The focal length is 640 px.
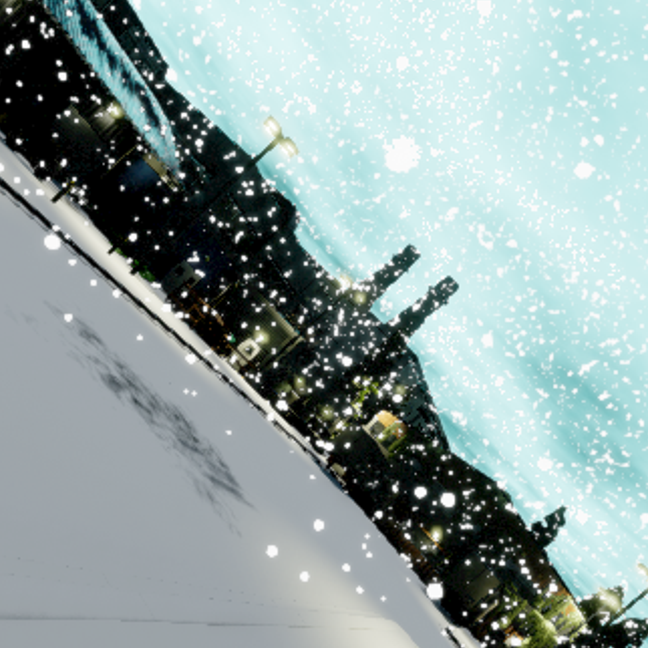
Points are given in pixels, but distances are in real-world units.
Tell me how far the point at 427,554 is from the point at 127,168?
40493mm

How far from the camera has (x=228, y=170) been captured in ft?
139

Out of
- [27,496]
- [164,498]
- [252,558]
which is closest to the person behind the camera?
[27,496]

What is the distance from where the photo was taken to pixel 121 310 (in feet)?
69.6

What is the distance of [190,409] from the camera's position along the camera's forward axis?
17961mm

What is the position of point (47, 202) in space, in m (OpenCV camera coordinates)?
(-10.70, -4.59, 24.15)

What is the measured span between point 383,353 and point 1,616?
60.4 metres

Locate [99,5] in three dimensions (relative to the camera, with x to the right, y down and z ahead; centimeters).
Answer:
(-1420, -1958, 4085)

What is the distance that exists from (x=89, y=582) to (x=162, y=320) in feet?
73.7

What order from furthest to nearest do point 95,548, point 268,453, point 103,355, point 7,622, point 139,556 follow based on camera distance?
point 268,453 > point 103,355 > point 139,556 > point 95,548 > point 7,622

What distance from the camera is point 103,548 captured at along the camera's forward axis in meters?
6.49

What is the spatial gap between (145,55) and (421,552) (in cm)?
4546

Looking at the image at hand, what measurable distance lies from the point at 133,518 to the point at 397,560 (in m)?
38.0

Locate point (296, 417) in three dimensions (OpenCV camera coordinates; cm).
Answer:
(-238, 753, 5011)

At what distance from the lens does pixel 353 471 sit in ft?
153

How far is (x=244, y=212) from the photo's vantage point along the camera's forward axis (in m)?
45.4

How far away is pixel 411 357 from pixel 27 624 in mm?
77444

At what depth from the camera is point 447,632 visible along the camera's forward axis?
3250 cm

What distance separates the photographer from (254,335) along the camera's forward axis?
46367mm

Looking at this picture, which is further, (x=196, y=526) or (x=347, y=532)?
(x=347, y=532)

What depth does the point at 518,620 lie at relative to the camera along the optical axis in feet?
172

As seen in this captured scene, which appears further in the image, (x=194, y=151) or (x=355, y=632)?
(x=194, y=151)
